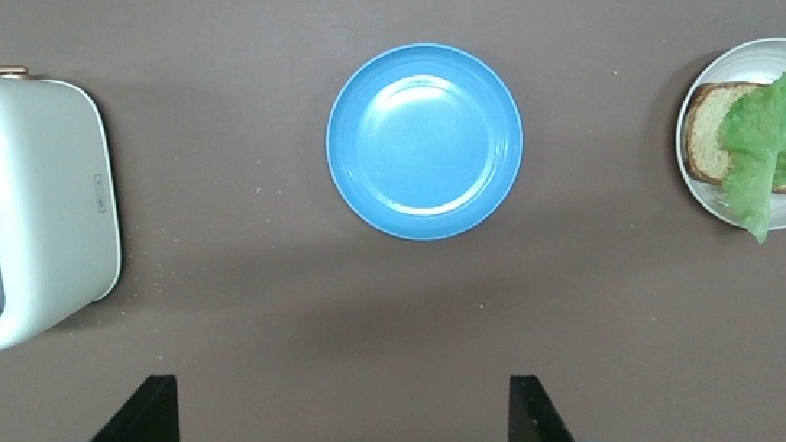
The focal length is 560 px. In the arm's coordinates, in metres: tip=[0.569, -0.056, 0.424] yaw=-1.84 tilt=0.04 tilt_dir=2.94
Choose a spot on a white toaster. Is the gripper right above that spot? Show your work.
White toaster: pixel (10, 152)
Going straight down, the gripper lands at: (370, 183)
Gap right in the picture ~ -0.274 m
Gap up in the picture ~ 0.050 m
Picture right, in the arm's axes = (cos(yaw), sin(yaw)) = (cos(-1.84), sin(-1.84)) = (-0.266, -0.964)
Picture up, in the arm's axes = (-sin(yaw), cos(yaw)) = (0.964, -0.266)
Move = gap right * picture right + gap up * picture up = -0.274 * (-0.266, -0.964) + 0.050 * (0.964, -0.266) = (0.121, 0.251) m
New position = tip + move = (0.569, -0.056) + (0.121, 0.251) = (0.690, 0.195) m
Distance to move = sqrt(0.121**2 + 0.251**2) = 0.279 m
Lined up (within 0.02 m)? 0.279 >= 0.02, so no
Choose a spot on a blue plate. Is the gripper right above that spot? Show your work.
Blue plate: pixel (423, 142)
Going straight down, the gripper lands at: (370, 183)
Gap right in the picture ~ 0.056 m
Gap up in the picture ~ 0.041 m
Picture right, in the arm's axes = (cos(yaw), sin(yaw)) = (cos(-1.84), sin(-1.84)) = (-0.266, -0.964)
Picture up, in the arm's axes = (-sin(yaw), cos(yaw)) = (0.964, -0.266)
Move = gap right * picture right + gap up * picture up = 0.056 * (-0.266, -0.964) + 0.041 * (0.964, -0.266) = (0.025, -0.065) m
New position = tip + move = (0.569, -0.056) + (0.025, -0.065) = (0.594, -0.121) m
Distance to move = sqrt(0.025**2 + (-0.065)**2) = 0.070 m
Lined up (within 0.02 m)? 0.070 >= 0.02, so no
